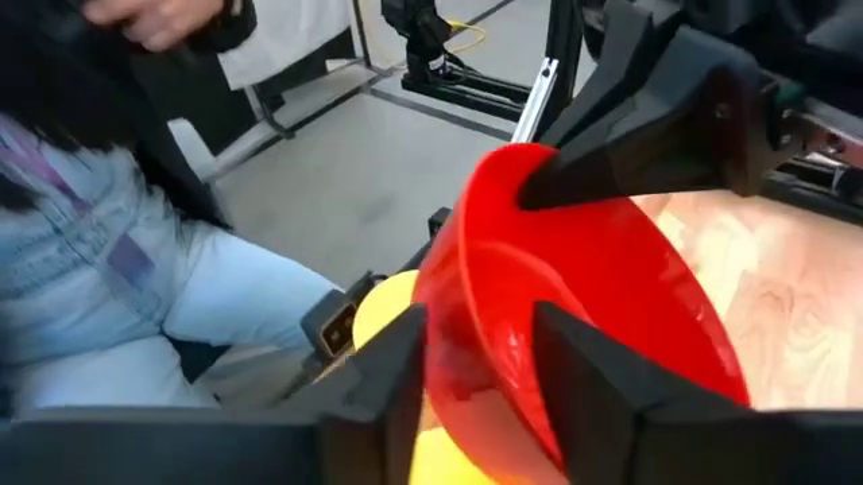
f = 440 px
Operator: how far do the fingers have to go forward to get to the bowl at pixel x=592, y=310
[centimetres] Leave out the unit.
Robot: 6.7
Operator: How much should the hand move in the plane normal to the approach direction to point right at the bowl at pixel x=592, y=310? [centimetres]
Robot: right 5.6 and down 3.4
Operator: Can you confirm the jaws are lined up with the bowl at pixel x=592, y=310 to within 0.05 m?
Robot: No.
